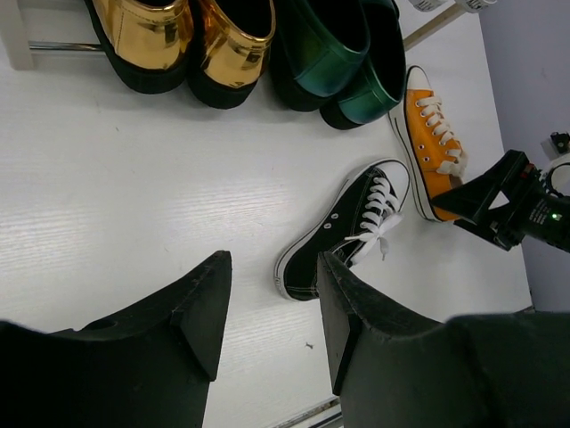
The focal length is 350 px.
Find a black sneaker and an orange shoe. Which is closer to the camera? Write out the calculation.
Black sneaker: pixel (365, 211), depth ≈ 41.6 cm
Orange shoe: pixel (436, 155), depth ≈ 51.1 cm
Depths: 41.6 < 51.1
Closer: black sneaker
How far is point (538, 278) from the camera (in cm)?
71.8
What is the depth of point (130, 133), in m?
0.353
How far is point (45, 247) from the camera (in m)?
0.306
